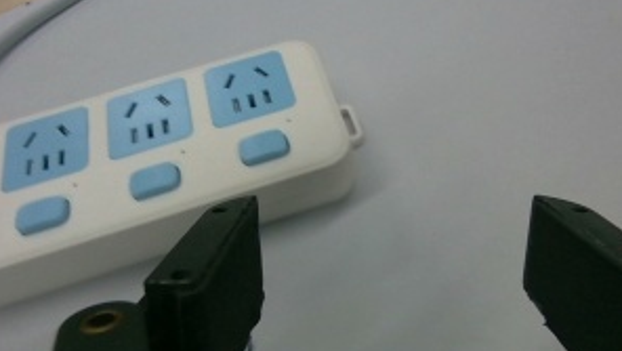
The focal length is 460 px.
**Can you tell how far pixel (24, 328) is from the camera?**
18.8 cm.

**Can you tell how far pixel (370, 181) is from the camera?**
19.7 cm.

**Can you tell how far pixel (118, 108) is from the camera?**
20.2 cm.

